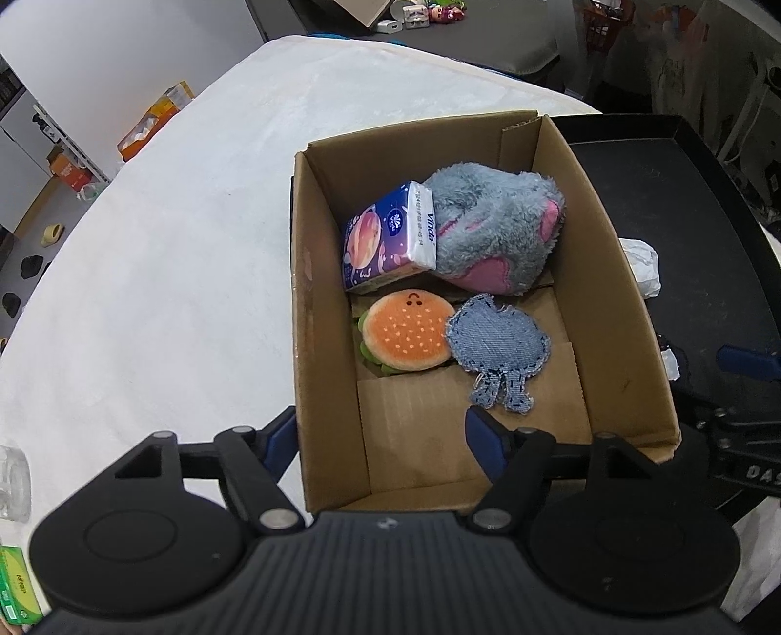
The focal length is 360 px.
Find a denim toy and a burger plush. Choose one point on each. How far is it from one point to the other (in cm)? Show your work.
Denim toy: at (498, 346), depth ≈ 19.6 cm
Burger plush: at (408, 336), depth ≈ 20.9 cm
Difference across the image ≈ 5.0 cm
Depth difference = 20.9 − 19.6 = 1.3 cm
Distance = √(difference across the image² + depth difference²) = √(5.0² + 1.3²) = 5.2 cm
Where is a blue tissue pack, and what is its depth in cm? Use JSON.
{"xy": [386, 239], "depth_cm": 20.3}
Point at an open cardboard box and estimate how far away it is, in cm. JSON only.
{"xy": [610, 273], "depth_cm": 15.2}
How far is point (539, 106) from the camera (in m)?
0.304
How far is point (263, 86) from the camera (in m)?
0.432
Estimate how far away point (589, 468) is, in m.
0.071
